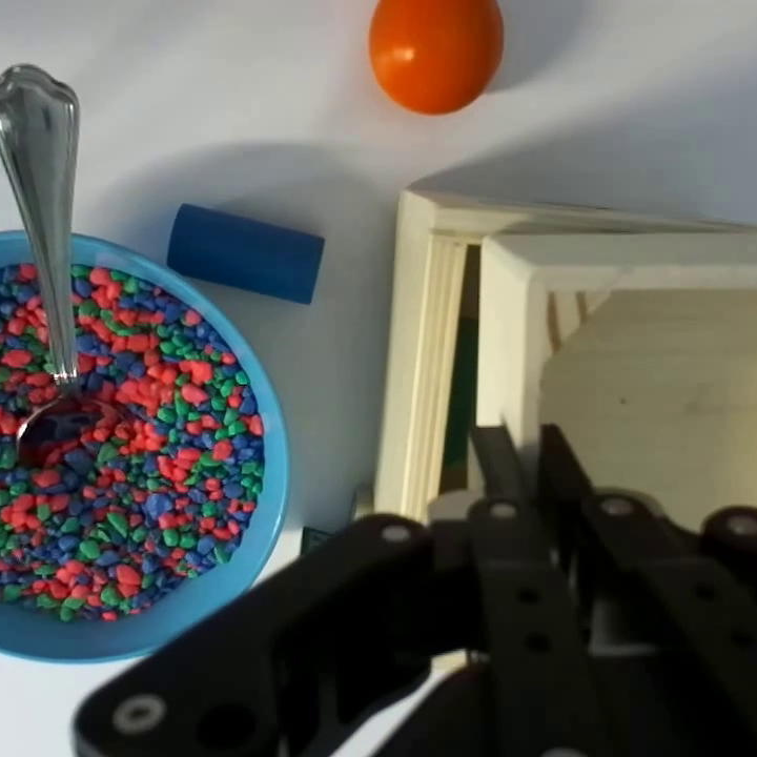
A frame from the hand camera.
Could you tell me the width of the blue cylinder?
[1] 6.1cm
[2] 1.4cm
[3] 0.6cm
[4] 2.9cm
4
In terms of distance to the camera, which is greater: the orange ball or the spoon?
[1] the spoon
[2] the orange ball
2
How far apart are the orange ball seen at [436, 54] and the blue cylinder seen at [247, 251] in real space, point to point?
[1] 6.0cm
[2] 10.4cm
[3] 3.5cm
2
